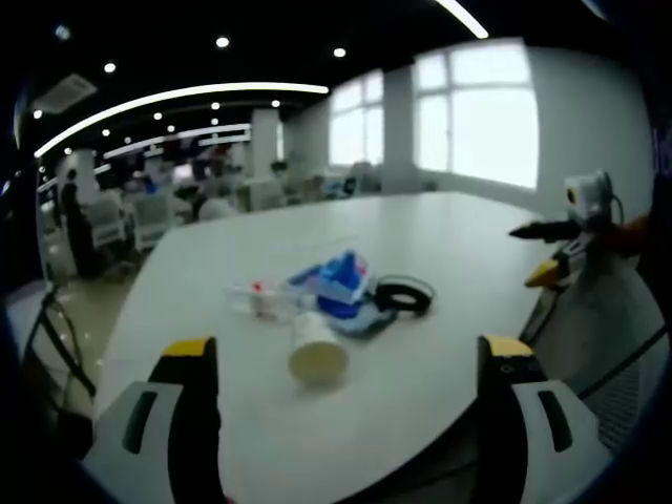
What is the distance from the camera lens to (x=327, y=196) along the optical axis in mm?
3054

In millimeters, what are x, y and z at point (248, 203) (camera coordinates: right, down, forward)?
(-1431, -639, 3046)

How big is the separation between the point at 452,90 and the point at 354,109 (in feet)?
6.77

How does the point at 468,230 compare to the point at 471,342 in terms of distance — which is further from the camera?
the point at 468,230

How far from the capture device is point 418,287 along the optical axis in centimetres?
44.8

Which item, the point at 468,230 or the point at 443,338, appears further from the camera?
the point at 468,230

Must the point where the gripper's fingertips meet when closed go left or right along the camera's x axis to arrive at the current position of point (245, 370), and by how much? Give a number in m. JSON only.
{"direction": "left", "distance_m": 0.132}

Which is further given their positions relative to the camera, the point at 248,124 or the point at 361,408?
the point at 248,124

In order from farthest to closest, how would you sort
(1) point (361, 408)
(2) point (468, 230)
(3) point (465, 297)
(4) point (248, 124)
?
1. (4) point (248, 124)
2. (2) point (468, 230)
3. (3) point (465, 297)
4. (1) point (361, 408)

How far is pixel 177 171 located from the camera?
92.40 inches

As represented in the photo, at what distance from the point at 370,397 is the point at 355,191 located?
2488 millimetres

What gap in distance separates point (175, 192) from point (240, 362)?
336.0 centimetres

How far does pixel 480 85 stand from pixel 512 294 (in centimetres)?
256.3

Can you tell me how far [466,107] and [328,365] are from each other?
282.5 centimetres

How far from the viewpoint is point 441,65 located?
6.366ft

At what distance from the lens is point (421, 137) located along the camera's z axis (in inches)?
103.51

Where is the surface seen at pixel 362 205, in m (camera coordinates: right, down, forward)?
(0.100, -0.232, 1.242)

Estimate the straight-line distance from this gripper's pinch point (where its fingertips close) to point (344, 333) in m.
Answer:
0.22

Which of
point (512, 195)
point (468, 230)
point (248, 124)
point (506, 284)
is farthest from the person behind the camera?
point (248, 124)

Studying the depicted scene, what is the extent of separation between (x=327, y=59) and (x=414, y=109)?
2.13 metres

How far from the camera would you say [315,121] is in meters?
4.72

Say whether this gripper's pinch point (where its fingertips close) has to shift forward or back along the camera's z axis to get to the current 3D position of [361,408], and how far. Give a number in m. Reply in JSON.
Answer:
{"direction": "forward", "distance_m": 0.078}

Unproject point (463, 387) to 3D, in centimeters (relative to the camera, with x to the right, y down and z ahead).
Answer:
(15.0, 17.9, 21.1)

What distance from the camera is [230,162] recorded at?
490.8 centimetres

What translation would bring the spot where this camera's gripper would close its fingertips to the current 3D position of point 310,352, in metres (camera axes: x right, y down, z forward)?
(-0.035, 0.064, 0.096)

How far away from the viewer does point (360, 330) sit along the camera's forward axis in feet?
1.01

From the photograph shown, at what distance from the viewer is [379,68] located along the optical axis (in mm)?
2818
